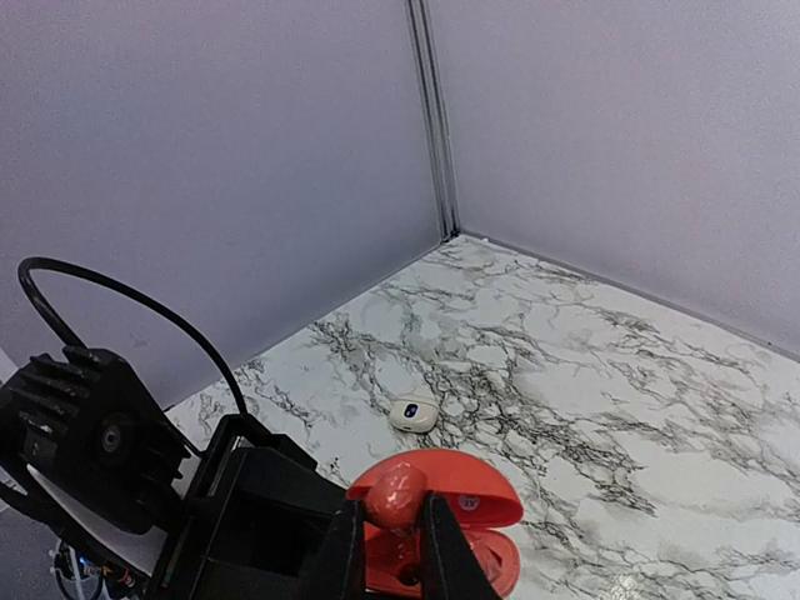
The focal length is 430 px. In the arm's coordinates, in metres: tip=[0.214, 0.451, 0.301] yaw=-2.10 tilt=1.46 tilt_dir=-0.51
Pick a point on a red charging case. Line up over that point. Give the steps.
Red charging case: pixel (484, 503)
Spot straight below the gripper: (394, 515)
Gap right in the image ≈ 0.022 m
Gap up in the image ≈ 0.006 m
Image right, in the arm's axes = (cos(yaw), sin(yaw)) = (cos(-2.10), sin(-2.10)) = (-0.505, -0.863)
Image up, in the arm's axes = (-sin(yaw), cos(yaw)) = (0.863, -0.505)
Move = gap right × image right + gap up × image up = 0.022 × (-0.505, -0.863) + 0.006 × (0.863, -0.505) = (-0.006, -0.022) m
Goal = tip + move = (0.214, 0.451) + (-0.006, -0.022) = (0.208, 0.429) m
Distance to move = √((-0.006)² + (-0.022)²) = 0.023 m
Lined up to begin with (within 0.02 m)? 0.023 ≥ 0.02, so no
